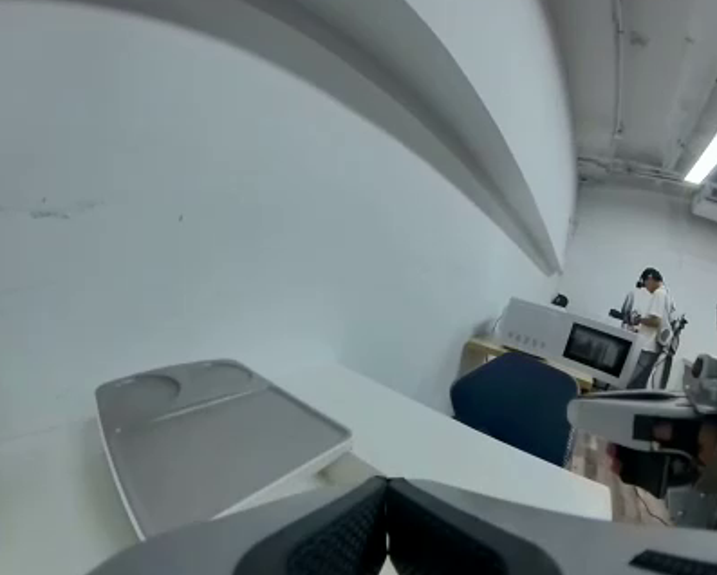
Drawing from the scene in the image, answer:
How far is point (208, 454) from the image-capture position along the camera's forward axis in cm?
17.9

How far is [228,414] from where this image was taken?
24.3cm

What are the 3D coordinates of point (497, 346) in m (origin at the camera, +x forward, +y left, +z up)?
(1.214, -0.682, -0.268)

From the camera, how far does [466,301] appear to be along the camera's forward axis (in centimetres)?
118.3

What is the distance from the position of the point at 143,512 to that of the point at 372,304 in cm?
62.7

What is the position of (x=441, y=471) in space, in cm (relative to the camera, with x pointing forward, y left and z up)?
(29.0, -10.8, -23.4)

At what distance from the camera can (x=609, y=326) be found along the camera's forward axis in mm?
875

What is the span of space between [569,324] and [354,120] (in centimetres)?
113.0

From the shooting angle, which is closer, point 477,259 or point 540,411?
point 540,411

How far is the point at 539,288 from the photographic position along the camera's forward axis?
8.965 ft

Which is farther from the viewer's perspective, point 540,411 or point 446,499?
point 540,411

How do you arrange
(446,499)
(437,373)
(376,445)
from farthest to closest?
(437,373) → (376,445) → (446,499)

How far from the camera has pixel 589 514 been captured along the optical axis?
7.74 inches

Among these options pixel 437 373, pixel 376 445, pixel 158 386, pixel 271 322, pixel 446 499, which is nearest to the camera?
pixel 446 499

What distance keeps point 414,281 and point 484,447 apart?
549 mm

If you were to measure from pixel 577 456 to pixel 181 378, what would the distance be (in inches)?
88.42

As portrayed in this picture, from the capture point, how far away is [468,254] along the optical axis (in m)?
1.098

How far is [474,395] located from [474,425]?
4.13 inches

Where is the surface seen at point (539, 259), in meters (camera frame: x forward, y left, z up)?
(2.381, -1.733, 0.337)

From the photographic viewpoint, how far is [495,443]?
0.363 m

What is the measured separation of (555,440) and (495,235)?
1.035 metres

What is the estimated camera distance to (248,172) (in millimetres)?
422

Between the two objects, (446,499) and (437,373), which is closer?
(446,499)
